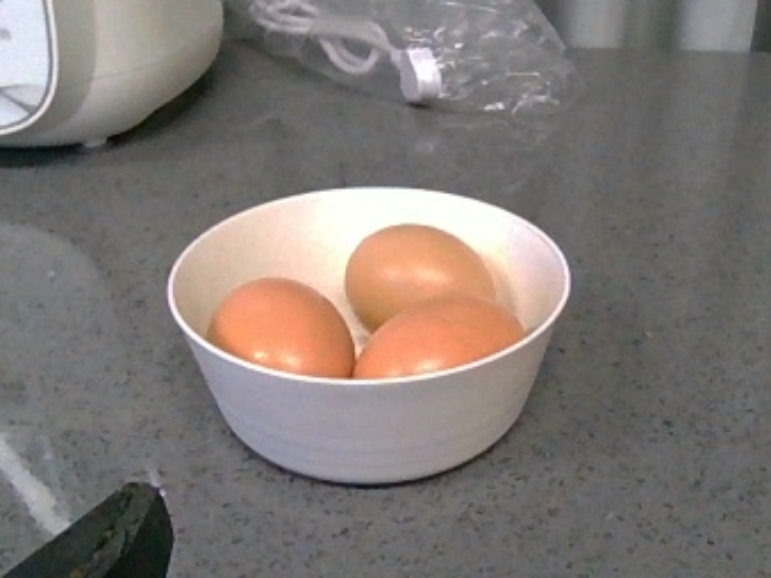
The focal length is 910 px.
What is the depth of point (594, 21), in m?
0.680
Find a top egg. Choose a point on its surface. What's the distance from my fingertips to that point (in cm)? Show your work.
Where the fingertips would meet: pixel (519, 512), depth: about 10.0 cm
Top egg: pixel (408, 265), depth: about 28.6 cm
Forward = object depth - fingertip depth = 28.6 - 10.0 = 18.6 cm
Right of the fingertips: about -2.0 cm
Down from the fingertips: about -3.6 cm
Total distance = sqrt(forward^2 + right^2 + down^2) = sqrt(18.6^2 + (-2.0)^2 + (-3.6)^2) = 19.1 cm
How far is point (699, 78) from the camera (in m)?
0.614
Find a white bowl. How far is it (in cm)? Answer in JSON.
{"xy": [333, 428], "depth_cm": 23.2}
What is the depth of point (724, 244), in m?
0.394
